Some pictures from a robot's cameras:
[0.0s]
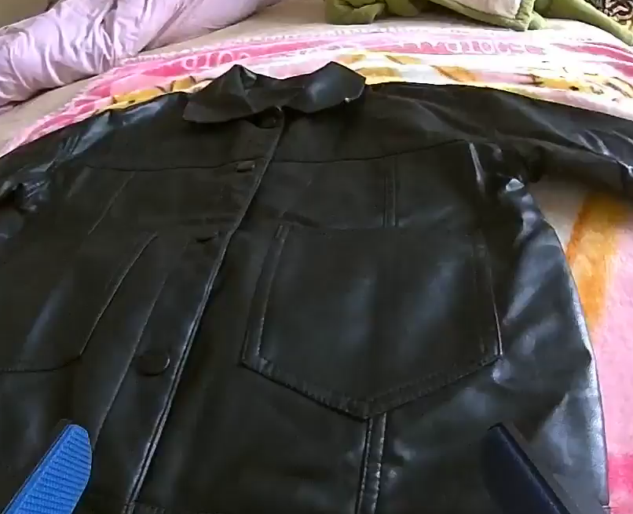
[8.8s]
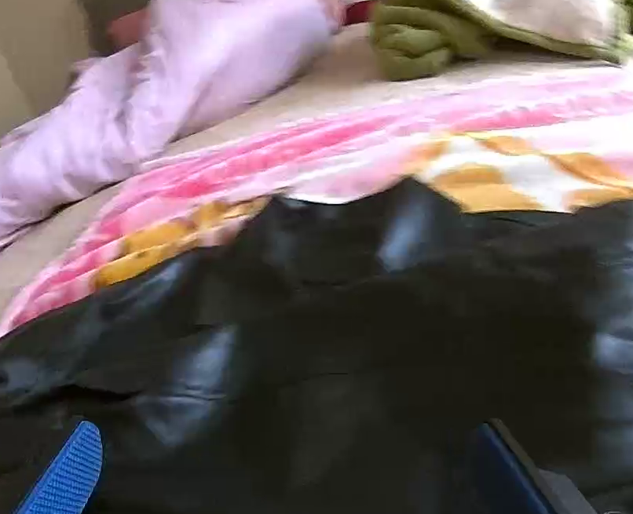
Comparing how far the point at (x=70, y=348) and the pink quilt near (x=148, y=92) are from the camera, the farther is the pink quilt near (x=148, y=92).
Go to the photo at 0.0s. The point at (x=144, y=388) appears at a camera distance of 0.23 meters.
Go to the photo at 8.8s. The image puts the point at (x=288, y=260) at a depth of 0.36 meters.
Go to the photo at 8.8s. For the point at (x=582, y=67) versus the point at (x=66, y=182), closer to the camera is the point at (x=582, y=67).
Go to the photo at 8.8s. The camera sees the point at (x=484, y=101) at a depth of 0.57 meters.
